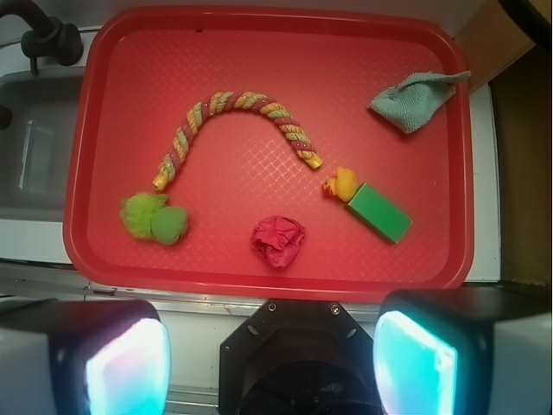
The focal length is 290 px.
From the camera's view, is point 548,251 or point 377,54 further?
point 377,54

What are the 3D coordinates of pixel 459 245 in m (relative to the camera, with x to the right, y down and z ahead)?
(0.195, 0.033, 0.273)

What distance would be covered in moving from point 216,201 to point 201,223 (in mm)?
27

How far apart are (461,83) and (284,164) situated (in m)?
0.199

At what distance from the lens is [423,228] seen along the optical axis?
28.4cm

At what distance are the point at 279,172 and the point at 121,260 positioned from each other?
0.188 m

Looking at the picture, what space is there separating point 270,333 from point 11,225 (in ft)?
1.039

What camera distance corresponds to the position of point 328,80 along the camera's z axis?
300 millimetres

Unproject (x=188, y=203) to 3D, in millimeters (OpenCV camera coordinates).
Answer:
(-76, -8, 295)

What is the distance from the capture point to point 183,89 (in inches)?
12.07

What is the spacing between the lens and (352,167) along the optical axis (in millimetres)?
291

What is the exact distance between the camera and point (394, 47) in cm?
30.0

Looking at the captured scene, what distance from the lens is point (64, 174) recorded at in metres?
0.312

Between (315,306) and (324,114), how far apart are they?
0.638 ft

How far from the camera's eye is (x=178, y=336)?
282 mm

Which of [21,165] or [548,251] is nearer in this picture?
[548,251]

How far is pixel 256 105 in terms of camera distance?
0.950 feet

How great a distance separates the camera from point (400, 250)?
0.926 ft

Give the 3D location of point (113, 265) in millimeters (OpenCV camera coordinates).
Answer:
(-155, 56, 291)

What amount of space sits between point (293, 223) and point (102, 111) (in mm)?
245
